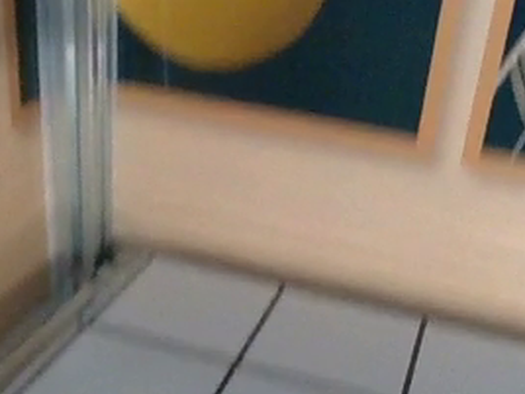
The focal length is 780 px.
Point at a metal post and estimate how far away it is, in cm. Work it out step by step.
Pixel: (73, 28)
Opposite edges: (38, 35), (116, 35)
Size in pixels = 116 - 38 = 78 px
Physical size: about 5.3 cm
Depth = focal length * physical size / size in pixels = 780 * 5.3 / 78 = 53.0 cm
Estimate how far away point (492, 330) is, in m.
0.522
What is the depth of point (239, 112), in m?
0.534
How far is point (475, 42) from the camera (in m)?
0.470
